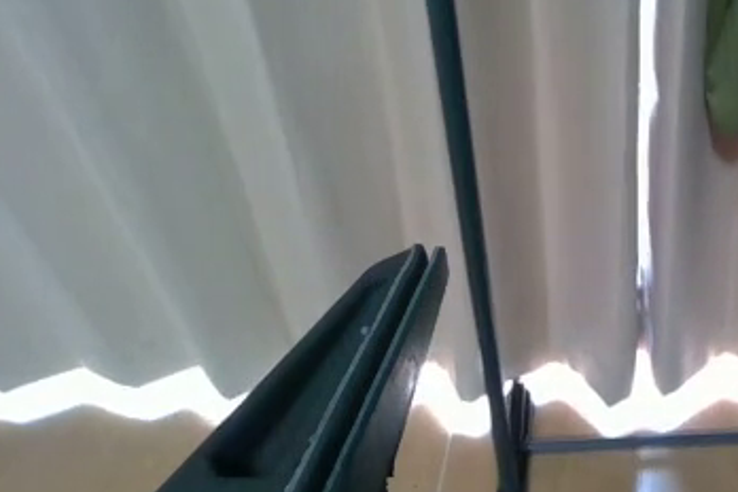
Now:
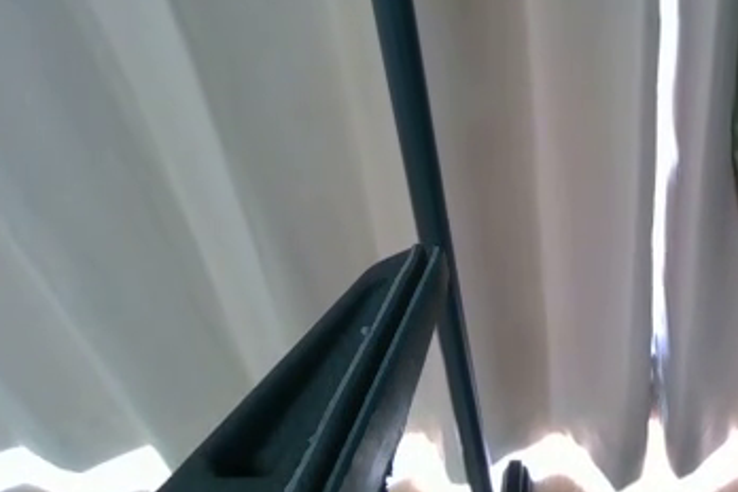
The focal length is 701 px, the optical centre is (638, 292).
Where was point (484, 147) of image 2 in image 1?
[495, 90]
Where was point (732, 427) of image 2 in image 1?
[711, 353]
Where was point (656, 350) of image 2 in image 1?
[642, 282]
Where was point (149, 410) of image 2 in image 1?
[201, 332]
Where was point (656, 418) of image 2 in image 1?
[643, 346]
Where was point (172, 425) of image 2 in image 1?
[220, 346]
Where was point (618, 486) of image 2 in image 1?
[609, 402]
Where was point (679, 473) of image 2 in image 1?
[664, 391]
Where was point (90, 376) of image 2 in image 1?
[147, 302]
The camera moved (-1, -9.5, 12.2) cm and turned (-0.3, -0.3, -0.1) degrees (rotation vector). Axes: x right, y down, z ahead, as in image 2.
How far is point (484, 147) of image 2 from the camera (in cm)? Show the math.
In image 1: (495, 90)
Lens distortion: small
With the camera's turn undone = (495, 90) rotated by (0.3, 0.3, 0.1) degrees = (499, 86)
Parallax in y = 86 - 147 = -61 px
Pixels from centre = 86 - 292 = -206 px
Depth = (focal length * move down - pixels from centre * move ahead) / parallax = (701 * (-9.5) - (-206) * 12.2) / (-61) = (-6659.5 - (-2513.2)) / (-61) = -4146.3 / (-61) = 68.0 cm
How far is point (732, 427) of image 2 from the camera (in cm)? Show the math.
In image 1: (711, 353)
Lens distortion: small
With the camera's turn undone = (711, 353) rotated by (0.3, 0.3, 0.1) degrees = (715, 349)
Parallax in y = 349 - 427 = -78 px
Pixels from centre = 349 - 292 = 57 px
Depth = (focal length * move down - pixels from centre * move ahead) / parallax = (701 * (-9.5) - 57 * 12.2) / (-78) = (-6659.5 - 695.4) / (-78) = -7354.9 / (-78) = 94.3 cm
